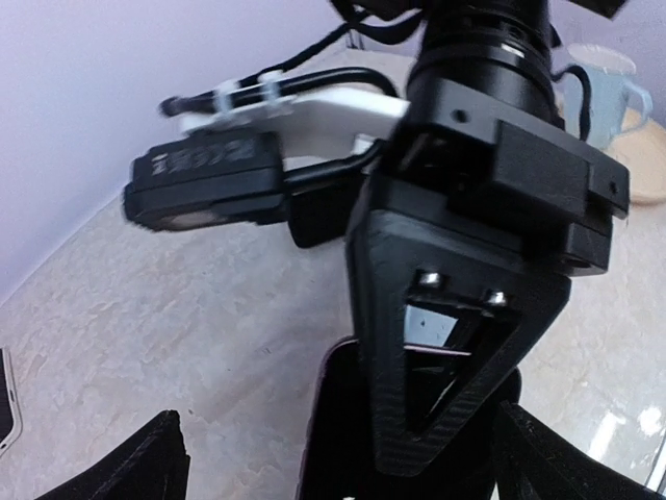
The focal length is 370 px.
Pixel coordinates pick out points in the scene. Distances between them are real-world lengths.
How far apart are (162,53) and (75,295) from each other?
0.393 metres

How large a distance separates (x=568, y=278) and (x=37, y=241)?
2.155 ft

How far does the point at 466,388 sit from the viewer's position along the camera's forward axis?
98 millimetres

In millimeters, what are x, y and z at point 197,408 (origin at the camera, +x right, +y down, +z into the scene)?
(-110, 127, 263)

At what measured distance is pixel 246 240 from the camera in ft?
1.241

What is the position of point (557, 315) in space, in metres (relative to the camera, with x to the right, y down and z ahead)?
(0.065, 0.019, 0.092)

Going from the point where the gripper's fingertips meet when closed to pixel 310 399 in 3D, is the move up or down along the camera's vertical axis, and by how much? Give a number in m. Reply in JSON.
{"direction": "down", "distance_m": 0.058}

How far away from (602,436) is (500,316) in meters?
0.192

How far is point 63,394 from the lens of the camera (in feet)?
0.951

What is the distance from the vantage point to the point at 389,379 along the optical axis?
97mm

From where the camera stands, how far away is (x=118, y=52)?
43.6 cm

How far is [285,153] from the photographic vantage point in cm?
11.6

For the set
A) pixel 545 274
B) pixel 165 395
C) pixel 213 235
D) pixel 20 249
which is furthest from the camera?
pixel 20 249

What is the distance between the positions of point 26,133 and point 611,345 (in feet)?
2.365

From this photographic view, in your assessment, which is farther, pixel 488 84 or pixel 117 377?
pixel 117 377

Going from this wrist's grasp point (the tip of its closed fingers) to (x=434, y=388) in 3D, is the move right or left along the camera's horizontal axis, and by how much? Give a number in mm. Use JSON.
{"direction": "right", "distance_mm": 29}

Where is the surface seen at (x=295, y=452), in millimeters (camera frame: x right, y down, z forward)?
(-27, 140, 229)

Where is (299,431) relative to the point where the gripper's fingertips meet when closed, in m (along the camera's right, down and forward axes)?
(-0.026, 0.078, 0.144)

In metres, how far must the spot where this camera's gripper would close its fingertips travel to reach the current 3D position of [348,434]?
0.016

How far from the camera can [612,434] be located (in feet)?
0.591

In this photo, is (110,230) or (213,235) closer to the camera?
(213,235)

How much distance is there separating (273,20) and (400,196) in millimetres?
683

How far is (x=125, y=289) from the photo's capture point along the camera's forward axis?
371 mm

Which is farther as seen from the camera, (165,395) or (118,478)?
(165,395)

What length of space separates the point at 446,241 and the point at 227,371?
245mm

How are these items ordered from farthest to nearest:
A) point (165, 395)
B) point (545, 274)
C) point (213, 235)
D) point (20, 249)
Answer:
point (20, 249), point (213, 235), point (165, 395), point (545, 274)

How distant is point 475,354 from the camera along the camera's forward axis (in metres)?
0.104
